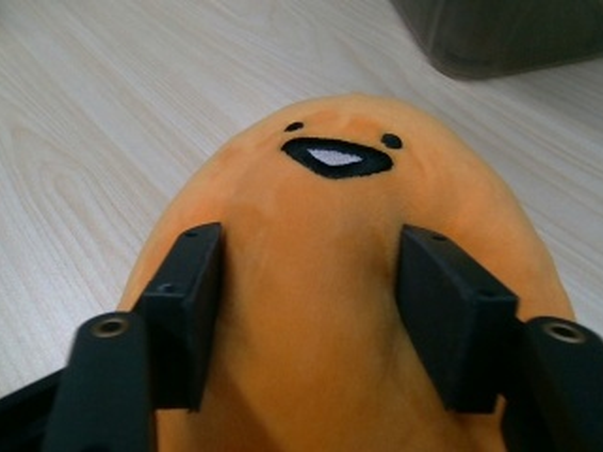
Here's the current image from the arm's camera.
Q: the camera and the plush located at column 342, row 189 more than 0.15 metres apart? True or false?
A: false
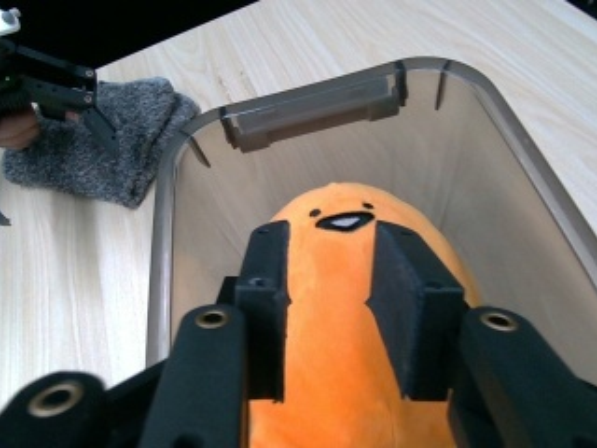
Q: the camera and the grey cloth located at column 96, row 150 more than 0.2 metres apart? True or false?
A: true
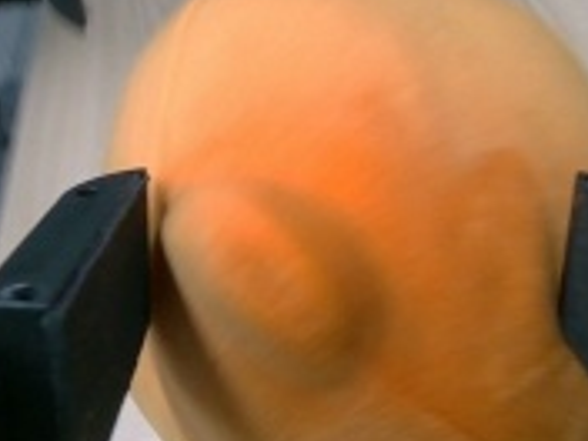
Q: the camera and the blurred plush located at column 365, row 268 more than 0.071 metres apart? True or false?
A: true
